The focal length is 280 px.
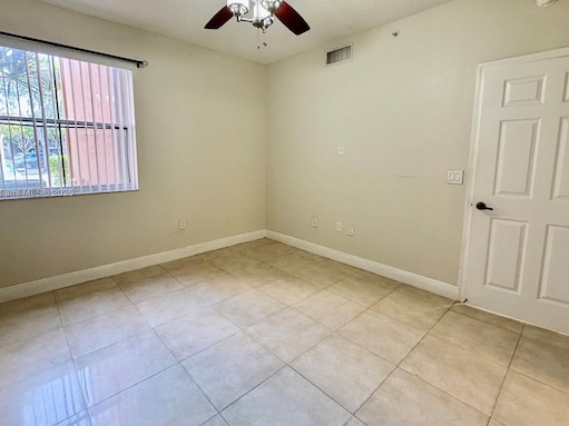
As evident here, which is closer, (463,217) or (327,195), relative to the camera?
(463,217)

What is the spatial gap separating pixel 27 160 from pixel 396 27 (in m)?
3.69

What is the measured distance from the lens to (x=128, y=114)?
117 inches

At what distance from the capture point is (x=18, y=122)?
2.36 meters

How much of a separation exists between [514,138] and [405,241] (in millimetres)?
1311

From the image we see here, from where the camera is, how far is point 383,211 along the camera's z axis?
120 inches

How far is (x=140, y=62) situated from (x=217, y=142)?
1246 millimetres

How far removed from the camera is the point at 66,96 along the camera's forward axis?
2.56m

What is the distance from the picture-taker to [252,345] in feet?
6.67

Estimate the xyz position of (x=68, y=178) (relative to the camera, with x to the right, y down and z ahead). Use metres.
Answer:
(-2.10, -0.35, 2.69)

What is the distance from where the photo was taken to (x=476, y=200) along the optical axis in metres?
2.42

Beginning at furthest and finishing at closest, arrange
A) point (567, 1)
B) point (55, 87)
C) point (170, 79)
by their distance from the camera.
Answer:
point (170, 79)
point (55, 87)
point (567, 1)

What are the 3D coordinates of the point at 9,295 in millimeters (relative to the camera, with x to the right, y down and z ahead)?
(-2466, 724, 2570)

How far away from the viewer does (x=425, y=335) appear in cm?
215

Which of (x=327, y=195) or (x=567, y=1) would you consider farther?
(x=327, y=195)

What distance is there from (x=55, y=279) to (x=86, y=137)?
1.43 m

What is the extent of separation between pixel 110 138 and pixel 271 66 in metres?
2.41

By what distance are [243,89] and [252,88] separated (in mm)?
165

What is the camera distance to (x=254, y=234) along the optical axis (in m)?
4.44

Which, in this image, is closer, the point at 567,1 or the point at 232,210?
the point at 567,1

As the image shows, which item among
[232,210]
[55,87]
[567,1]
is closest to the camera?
[567,1]

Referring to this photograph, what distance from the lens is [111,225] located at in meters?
3.06

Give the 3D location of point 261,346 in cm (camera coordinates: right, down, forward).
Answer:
(-16, 93, 202)
